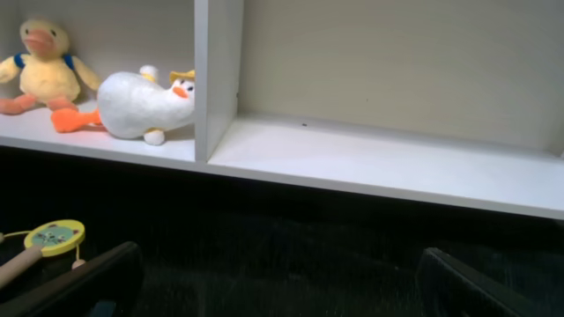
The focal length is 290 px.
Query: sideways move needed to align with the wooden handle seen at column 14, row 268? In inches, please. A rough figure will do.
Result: left: 9 inches
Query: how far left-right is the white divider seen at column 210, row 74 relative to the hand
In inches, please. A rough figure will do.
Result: left: 3 inches
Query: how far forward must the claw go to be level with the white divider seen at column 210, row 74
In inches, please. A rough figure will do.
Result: approx. 8 inches
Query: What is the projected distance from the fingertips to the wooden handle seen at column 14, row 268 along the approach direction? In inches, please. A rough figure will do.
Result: approx. 3 inches
